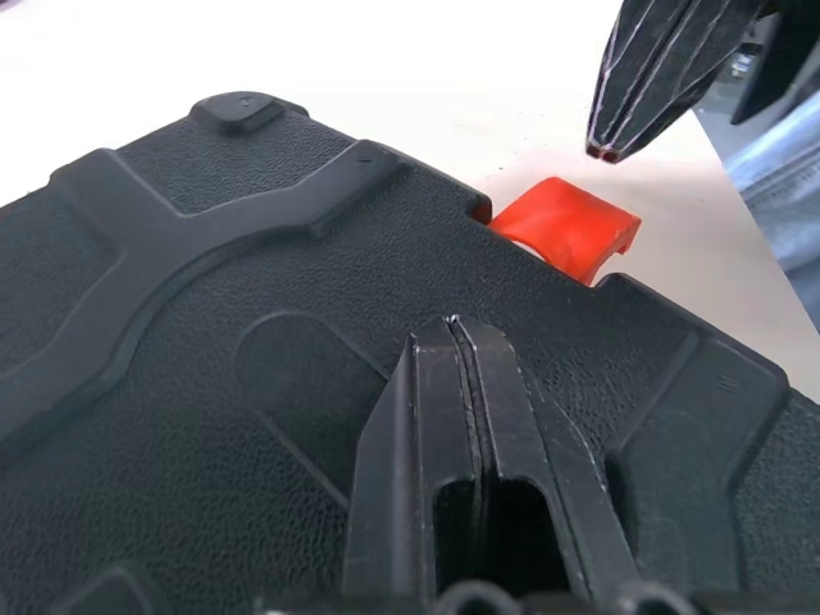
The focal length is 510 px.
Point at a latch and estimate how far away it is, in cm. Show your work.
Pixel: (564, 231)
Edges: (520, 196), (615, 253)
Size in the image = sqrt((615 - 520)^2 + (253 - 196)^2) = 111 px
Physical size ≈ 2.8 cm
Distance from the camera = focal length * physical size / size in the image = 510 * 2.8 / 111 = 12.9 cm
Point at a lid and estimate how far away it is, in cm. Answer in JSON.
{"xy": [258, 295], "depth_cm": 11.1}
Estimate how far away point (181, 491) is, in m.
0.09
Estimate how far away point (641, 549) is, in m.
0.08
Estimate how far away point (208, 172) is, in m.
0.14
